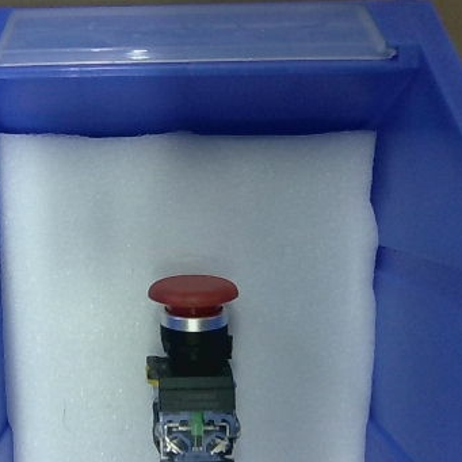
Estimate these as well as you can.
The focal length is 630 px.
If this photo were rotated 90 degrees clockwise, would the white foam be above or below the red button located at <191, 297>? above
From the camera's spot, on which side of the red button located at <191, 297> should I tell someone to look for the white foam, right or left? left
